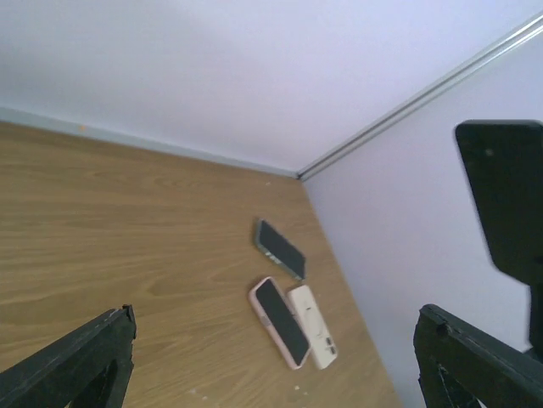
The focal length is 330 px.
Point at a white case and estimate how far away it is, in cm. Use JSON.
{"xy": [310, 318], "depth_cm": 64.0}
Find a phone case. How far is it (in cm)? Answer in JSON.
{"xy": [255, 303], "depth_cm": 54.6}
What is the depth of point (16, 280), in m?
0.318
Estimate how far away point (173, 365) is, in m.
0.397
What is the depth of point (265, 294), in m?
0.571
